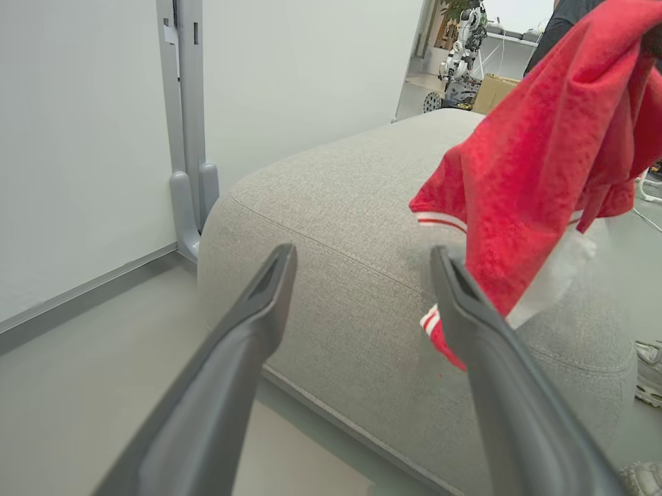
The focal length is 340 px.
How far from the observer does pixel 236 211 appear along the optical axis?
43.7 cm

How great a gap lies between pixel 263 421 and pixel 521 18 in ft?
12.791

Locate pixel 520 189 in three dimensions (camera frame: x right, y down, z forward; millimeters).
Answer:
(113, -35, 191)

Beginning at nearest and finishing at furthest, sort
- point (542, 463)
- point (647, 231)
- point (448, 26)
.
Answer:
1. point (542, 463)
2. point (647, 231)
3. point (448, 26)

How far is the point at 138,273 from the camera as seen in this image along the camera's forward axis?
756 mm

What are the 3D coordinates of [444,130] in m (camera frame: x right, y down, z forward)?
(0.267, -0.276, 0.762)

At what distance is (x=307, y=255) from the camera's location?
0.386 m

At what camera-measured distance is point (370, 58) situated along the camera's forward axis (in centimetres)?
104.8

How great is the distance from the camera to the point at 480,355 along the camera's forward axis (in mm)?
71

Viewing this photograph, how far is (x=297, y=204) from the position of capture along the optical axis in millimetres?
419

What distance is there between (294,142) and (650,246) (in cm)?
174.3

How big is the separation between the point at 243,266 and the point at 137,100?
35.4 cm

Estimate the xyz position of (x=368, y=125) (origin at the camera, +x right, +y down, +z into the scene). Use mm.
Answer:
(142, -458, 1232)

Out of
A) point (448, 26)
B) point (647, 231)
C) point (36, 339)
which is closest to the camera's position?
point (36, 339)

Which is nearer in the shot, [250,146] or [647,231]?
[250,146]

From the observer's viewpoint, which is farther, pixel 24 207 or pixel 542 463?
pixel 24 207

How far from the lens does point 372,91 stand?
1144 mm

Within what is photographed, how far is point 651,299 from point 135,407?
1579mm

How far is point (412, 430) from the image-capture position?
14.71 inches

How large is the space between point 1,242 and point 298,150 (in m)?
0.664

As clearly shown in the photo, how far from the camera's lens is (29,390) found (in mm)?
520

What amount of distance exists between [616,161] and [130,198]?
2.232 feet

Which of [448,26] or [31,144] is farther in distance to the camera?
[448,26]
